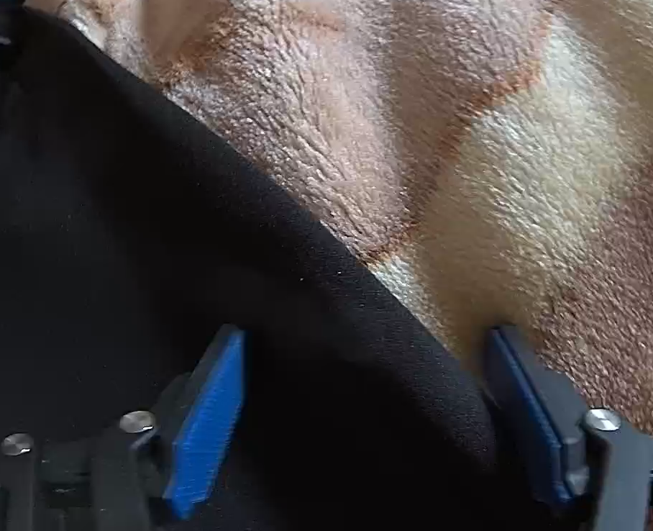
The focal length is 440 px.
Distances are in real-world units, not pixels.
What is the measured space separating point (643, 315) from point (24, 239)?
196 millimetres

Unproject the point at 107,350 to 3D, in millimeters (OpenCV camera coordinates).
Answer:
(-65, 26, 117)

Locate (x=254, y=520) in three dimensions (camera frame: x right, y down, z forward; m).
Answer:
(-0.019, 0.065, 0.097)

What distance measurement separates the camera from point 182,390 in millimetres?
88

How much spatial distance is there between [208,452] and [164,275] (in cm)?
5.5

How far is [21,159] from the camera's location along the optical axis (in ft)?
0.47

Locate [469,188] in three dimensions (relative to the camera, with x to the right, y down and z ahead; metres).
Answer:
(0.040, -0.021, 0.117)

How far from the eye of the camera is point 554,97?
0.381ft

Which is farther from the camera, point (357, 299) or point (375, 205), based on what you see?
point (375, 205)

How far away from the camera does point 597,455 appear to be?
0.209 ft

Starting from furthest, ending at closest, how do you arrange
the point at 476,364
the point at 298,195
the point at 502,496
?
the point at 298,195
the point at 476,364
the point at 502,496

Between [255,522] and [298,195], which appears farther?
[298,195]

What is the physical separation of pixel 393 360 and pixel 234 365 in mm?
36

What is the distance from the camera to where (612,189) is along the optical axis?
0.10 m

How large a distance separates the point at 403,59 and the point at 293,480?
0.432 feet

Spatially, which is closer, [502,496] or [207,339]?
[502,496]

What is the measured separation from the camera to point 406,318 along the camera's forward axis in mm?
98

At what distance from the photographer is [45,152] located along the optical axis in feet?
0.46

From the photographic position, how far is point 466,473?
8.8 centimetres

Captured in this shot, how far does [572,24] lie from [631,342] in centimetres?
11.1

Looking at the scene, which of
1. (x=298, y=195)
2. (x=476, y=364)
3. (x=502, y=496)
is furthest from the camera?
(x=298, y=195)

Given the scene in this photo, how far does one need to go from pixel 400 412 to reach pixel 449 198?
2.36 inches

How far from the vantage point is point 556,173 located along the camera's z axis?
0.361ft
